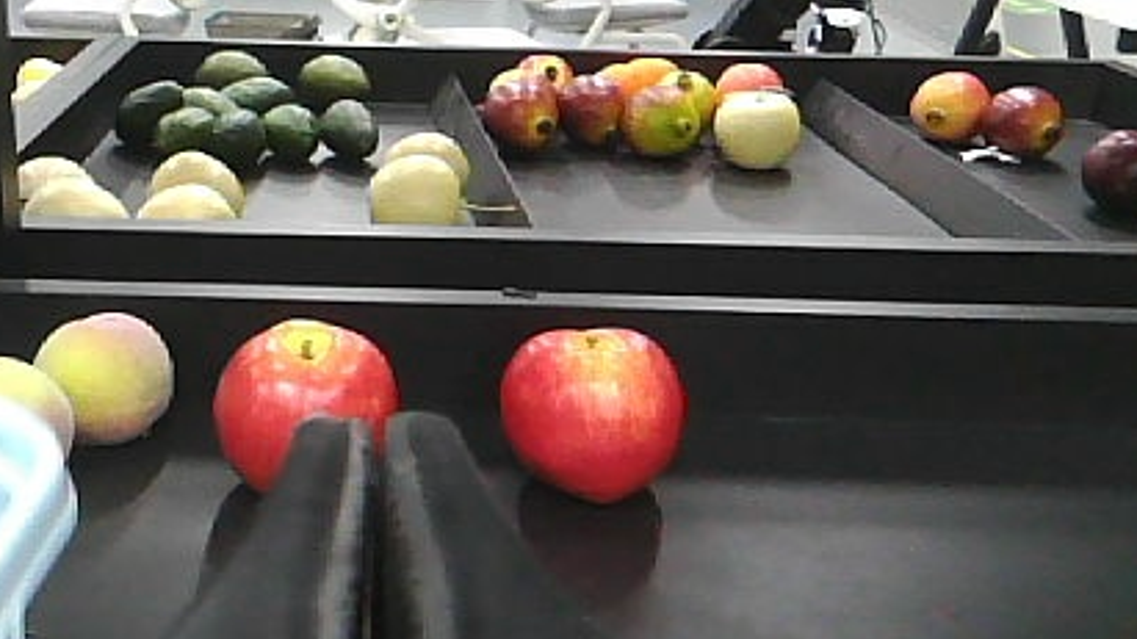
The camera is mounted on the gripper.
6 centimeters wide hole, the bright pink-red apple located at (590, 396) pass or not
no
What's the range from the camera to the bright pink-red apple located at (590, 396)?
70.3 centimeters
